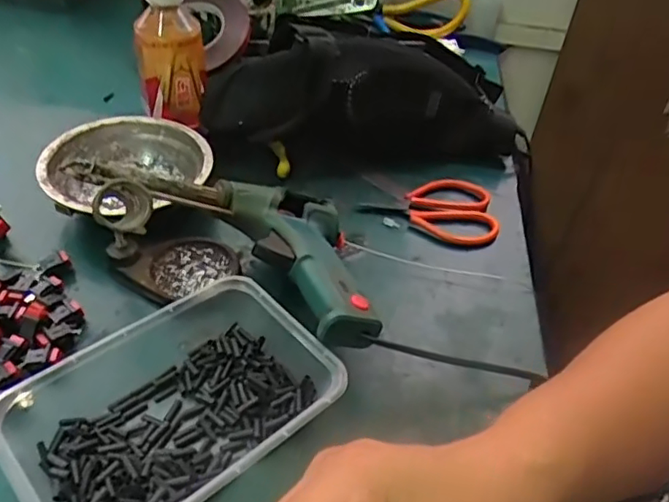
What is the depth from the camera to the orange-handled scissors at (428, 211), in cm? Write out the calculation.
Opposite edges: (358, 204), (500, 230)
Physical size parallel to the image plane ≈ 12.4 cm
Apparent size = √((500 - 358)² + (230 - 204)²) = 144 px
Focal length ≈ 580 px
Depth = focal length × physical size / apparent size = 580 × 12.4 / 144 = 49.9 cm
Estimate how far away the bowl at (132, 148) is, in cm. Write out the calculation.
Opposite edges: (37, 181), (203, 138)
Physical size parallel to the image plane ≈ 13.9 cm
Apparent size = √((203 - 37)² + (181 - 138)²) = 171 px
Depth = focal length × physical size / apparent size = 580 × 13.9 / 171 = 47.1 cm
